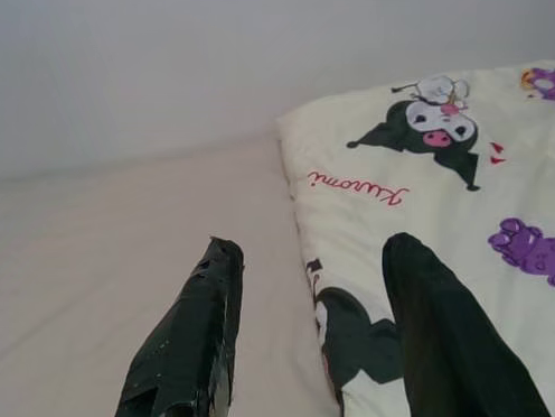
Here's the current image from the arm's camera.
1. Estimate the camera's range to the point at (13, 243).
0.824 m.
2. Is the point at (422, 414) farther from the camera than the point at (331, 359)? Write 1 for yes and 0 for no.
0
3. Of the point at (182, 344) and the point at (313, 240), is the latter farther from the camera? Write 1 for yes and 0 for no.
1
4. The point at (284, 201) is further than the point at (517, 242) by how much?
The point at (284, 201) is farther by 0.215 m.
